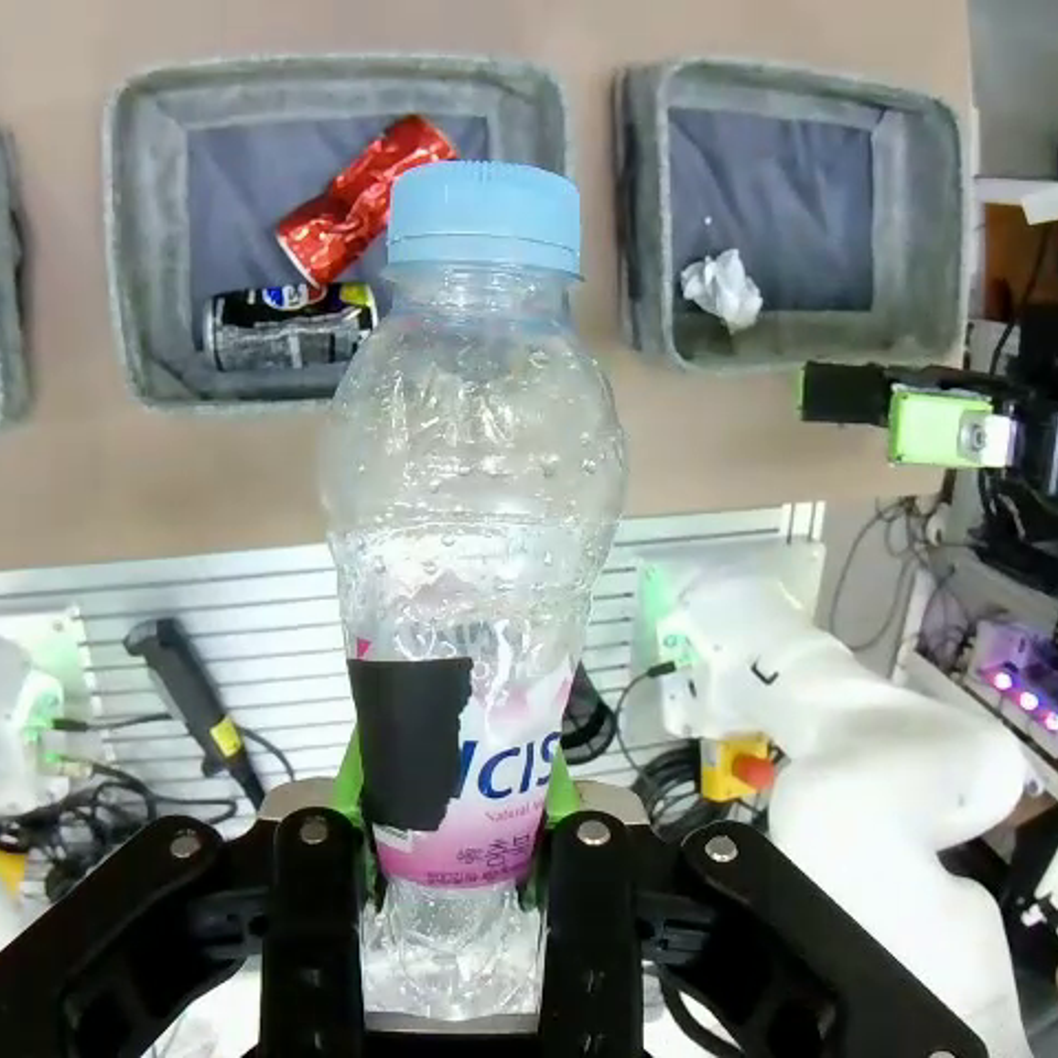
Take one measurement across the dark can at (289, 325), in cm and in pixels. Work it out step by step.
Physical span ≈ 5.5 cm
Endpoints: (287, 285), (292, 366)
Span in pixels = √((292 - 287)² + (366 - 285)²) = 81 px
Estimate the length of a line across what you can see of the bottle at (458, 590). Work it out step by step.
Physical span ≈ 3.5 cm
Endpoints: (340, 590), (589, 590)
Span in pixels = 589 - 340 = 249 px
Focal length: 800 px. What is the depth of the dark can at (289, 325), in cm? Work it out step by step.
Depth = focal length · physical span / span in pixels = 800 · 5.5 / 81 = 54.3 cm
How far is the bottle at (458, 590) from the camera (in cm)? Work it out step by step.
Depth = focal length · physical span / span in pixels = 800 · 3.5 / 249 = 11.2 cm
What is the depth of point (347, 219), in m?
0.47
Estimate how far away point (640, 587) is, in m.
0.83
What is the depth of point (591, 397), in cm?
11.0
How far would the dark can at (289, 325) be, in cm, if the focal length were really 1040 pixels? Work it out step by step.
Depth = focal length · physical span / span in pixels = 1040 · 5.5 / 81 = 70.6 cm
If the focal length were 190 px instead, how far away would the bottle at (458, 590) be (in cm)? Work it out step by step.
Depth = focal length · physical span / span in pixels = 190 · 3.5 / 249 = 2.7 cm
